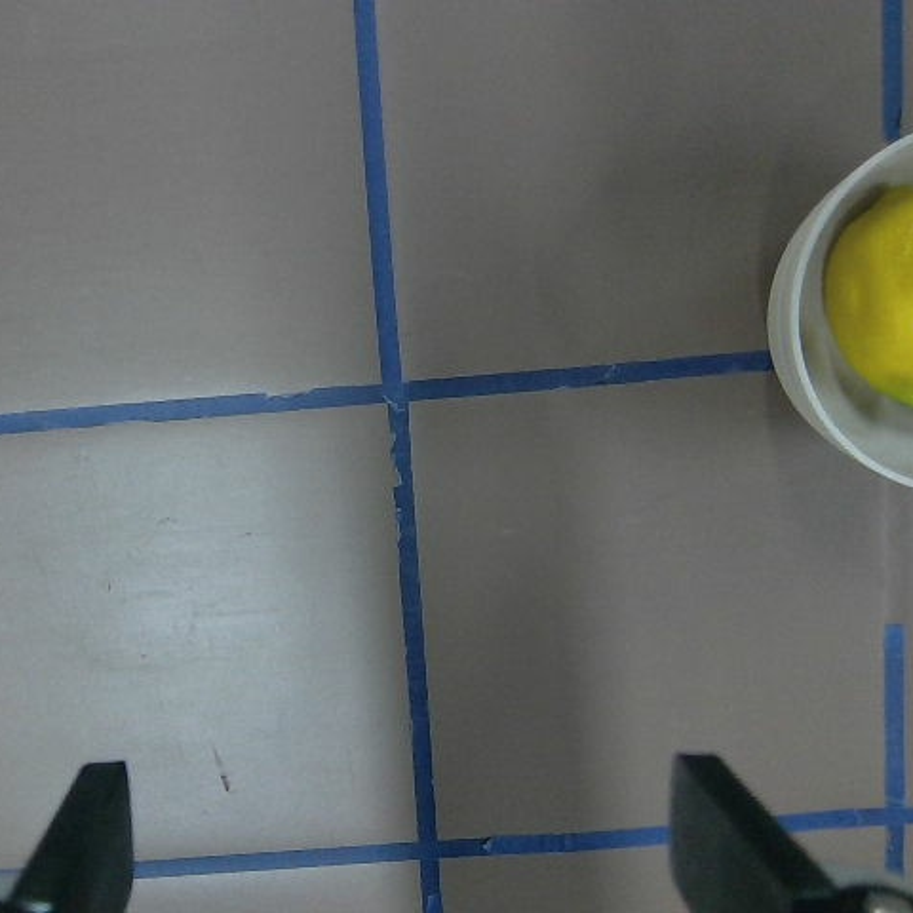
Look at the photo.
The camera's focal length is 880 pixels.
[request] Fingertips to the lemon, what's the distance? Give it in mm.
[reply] ~345 mm
